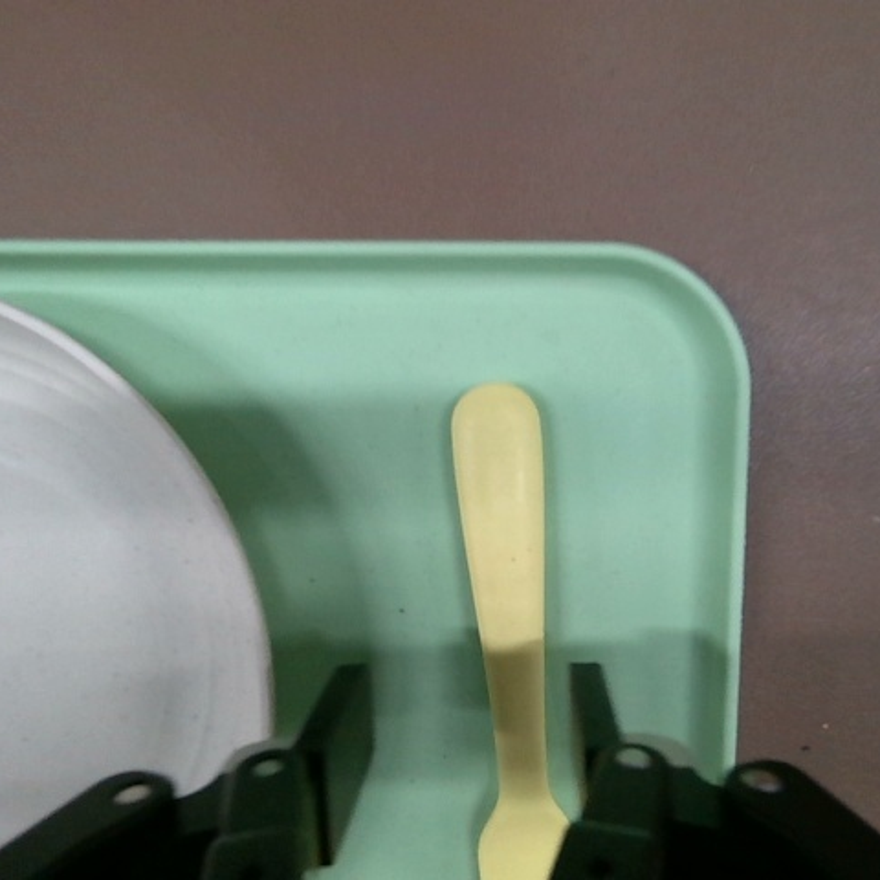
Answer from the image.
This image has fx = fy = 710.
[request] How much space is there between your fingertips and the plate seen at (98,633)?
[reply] 102mm
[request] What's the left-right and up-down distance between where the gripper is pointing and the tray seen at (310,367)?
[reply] left 41mm, up 76mm
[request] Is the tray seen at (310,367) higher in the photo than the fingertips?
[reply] yes
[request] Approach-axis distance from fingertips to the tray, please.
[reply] 26mm
